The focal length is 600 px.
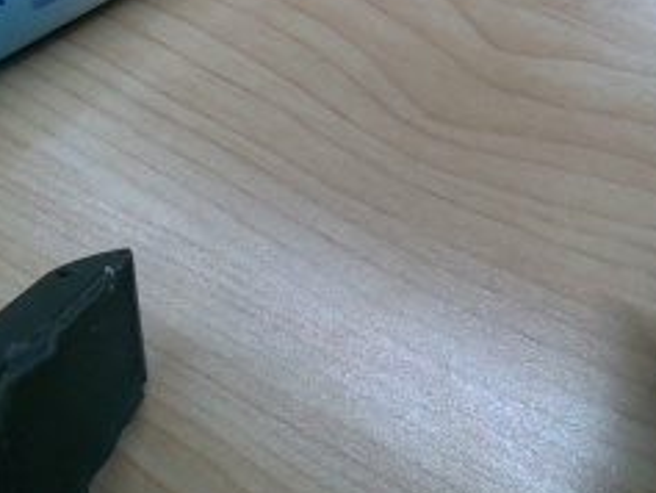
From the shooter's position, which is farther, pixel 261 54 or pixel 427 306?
pixel 261 54

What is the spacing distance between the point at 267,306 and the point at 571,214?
0.060 meters

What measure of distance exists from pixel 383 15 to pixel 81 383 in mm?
105

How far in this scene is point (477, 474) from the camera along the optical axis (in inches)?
3.69

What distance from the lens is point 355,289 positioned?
10.9cm

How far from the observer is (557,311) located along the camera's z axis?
0.344 ft

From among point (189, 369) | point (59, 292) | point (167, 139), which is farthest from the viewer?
point (167, 139)

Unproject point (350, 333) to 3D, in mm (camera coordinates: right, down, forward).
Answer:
(4, 15, 105)

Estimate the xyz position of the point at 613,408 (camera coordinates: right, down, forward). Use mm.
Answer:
(47, 27, 97)

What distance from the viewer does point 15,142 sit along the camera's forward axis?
12.6cm

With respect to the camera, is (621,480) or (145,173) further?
(145,173)

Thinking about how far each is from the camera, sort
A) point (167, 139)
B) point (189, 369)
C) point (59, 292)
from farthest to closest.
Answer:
point (167, 139), point (189, 369), point (59, 292)

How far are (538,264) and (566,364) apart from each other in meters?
0.019

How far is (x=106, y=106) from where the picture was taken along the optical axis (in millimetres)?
129

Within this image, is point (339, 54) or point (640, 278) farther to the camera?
point (339, 54)

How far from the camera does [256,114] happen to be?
0.127 metres

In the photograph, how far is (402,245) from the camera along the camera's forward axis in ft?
0.368

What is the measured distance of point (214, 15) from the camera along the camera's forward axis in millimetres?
140

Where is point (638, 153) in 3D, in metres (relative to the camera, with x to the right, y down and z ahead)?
(0.063, -0.019, 0.119)

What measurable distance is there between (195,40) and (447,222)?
0.072m

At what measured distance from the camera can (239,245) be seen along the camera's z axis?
114 mm

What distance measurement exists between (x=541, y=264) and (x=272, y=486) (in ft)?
0.199

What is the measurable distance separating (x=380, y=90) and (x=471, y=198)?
0.032 metres
